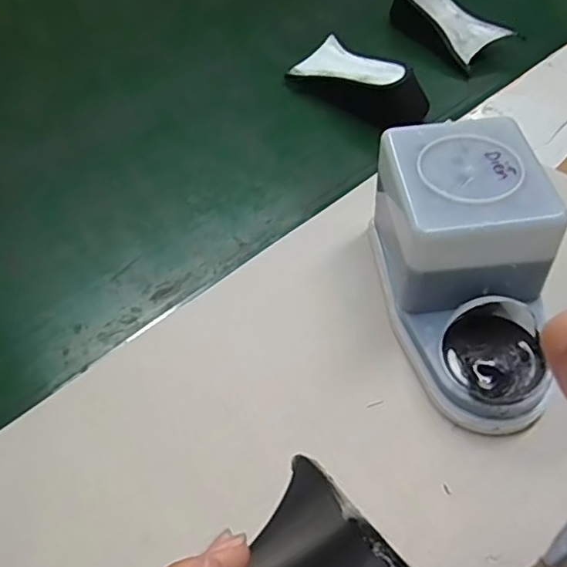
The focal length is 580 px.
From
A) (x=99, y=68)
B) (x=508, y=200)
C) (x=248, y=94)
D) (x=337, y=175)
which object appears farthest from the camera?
(x=99, y=68)

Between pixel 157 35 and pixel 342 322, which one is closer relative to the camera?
pixel 342 322

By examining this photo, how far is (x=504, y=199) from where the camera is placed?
34.5cm

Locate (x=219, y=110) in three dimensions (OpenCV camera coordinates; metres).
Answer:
(-0.069, -0.187, 0.626)

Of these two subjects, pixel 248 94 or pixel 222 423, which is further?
pixel 248 94

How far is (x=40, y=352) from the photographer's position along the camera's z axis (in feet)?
1.443

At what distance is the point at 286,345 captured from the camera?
0.406 m

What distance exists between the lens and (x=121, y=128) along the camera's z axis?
61.7 cm

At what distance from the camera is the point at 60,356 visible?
43.7 cm

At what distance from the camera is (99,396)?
385 millimetres

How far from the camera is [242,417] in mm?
377

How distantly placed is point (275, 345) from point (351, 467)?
9.9 cm

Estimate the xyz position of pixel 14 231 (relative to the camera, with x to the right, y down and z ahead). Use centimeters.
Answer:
(-23.9, -4.7, 51.8)

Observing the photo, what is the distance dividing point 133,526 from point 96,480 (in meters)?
0.038

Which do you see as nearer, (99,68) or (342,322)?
(342,322)

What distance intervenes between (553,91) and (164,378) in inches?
19.05

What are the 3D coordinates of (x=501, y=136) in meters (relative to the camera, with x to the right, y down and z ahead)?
(0.146, -0.098, 0.381)

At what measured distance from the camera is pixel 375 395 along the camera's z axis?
37.7 centimetres

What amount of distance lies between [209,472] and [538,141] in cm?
42.6

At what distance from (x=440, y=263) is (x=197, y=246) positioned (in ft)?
0.746

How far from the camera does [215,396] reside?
38.7 centimetres

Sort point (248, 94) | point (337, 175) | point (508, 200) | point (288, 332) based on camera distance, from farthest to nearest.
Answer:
1. point (248, 94)
2. point (337, 175)
3. point (288, 332)
4. point (508, 200)

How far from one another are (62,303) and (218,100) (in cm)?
29.9
